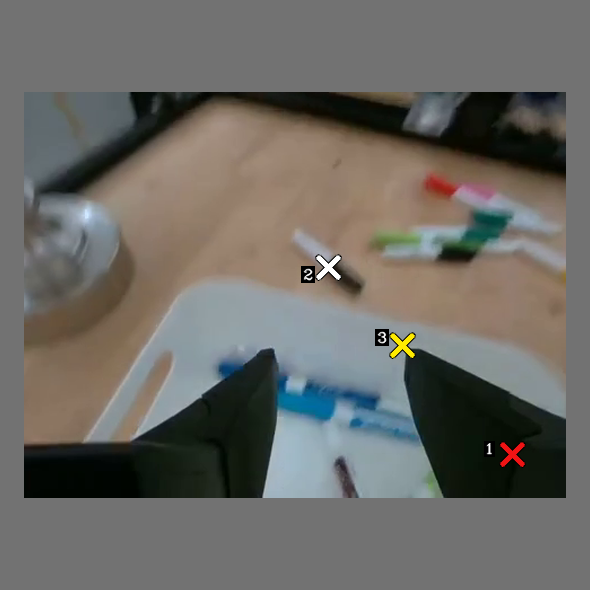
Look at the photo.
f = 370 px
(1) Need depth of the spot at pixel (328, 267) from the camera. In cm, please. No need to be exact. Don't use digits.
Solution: Thirty-one centimetres
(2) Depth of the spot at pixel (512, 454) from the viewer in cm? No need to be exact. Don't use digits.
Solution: Six centimetres
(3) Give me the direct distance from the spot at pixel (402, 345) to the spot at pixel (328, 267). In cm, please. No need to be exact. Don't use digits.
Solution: Thirteen centimetres
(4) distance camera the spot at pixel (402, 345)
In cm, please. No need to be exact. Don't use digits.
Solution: Twenty centimetres
